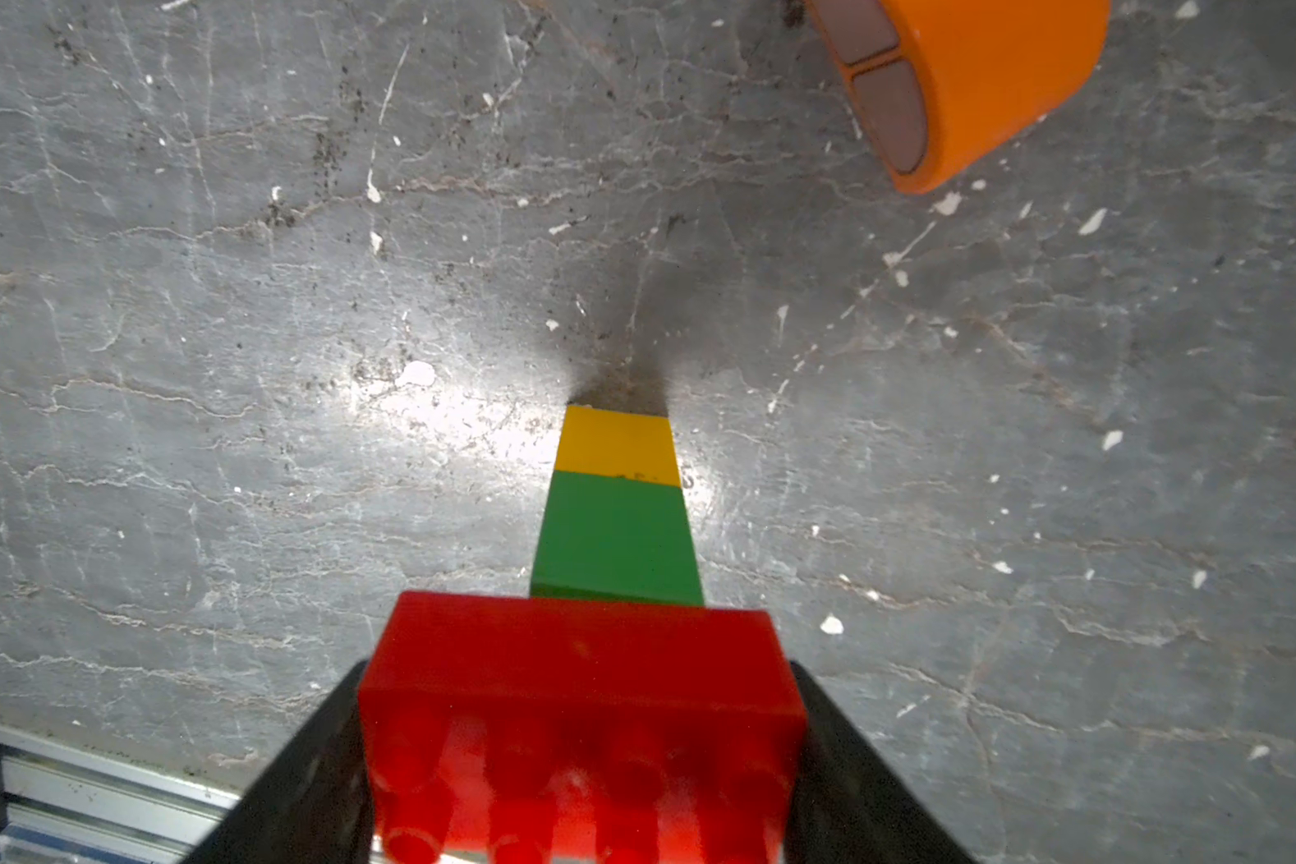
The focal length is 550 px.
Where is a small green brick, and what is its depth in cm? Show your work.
Location: (614, 550)
Endpoints: (541, 533), (692, 542)
Apparent span = √((692 − 541)² + (542 − 533)²) = 151 px
Actual span ≈ 3.1 cm
Depth = focal length × actual span / apparent span = 550 × 3.1 / 151 = 11.3 cm
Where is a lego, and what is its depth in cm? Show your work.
Location: (571, 728)
Endpoints: (362, 727), (804, 727)
Apparent span = 804 − 362 = 442 px
Actual span ≈ 6.3 cm
Depth = focal length × actual span / apparent span = 550 × 6.3 / 442 = 7.8 cm
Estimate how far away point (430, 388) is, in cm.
17.3
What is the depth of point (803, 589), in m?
0.187
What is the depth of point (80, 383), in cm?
18.1
